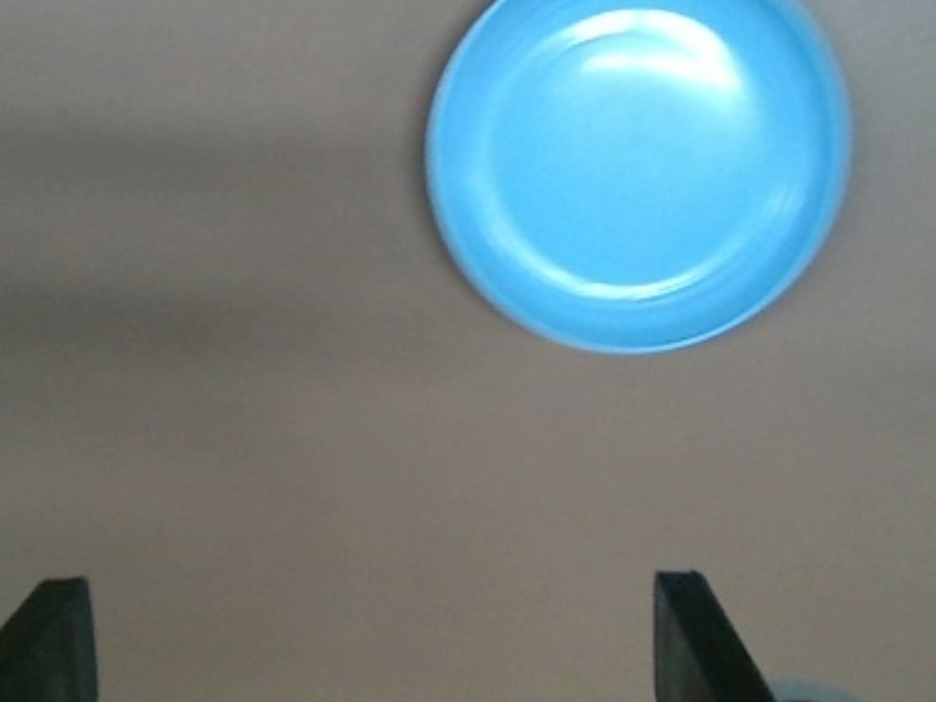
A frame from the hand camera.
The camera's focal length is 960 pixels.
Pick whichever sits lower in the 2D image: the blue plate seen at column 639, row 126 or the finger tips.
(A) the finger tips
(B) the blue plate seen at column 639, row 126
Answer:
A
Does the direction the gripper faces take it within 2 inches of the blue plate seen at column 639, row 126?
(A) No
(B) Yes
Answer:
A
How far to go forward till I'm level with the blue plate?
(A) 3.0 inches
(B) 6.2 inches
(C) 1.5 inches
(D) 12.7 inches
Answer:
D
